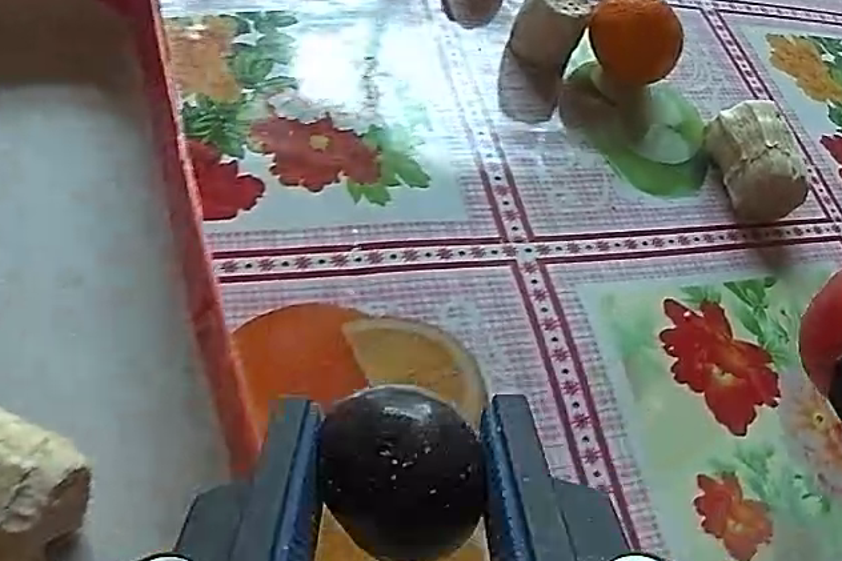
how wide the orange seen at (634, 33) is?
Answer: 0.034 m
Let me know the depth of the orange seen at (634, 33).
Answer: 0.263 m
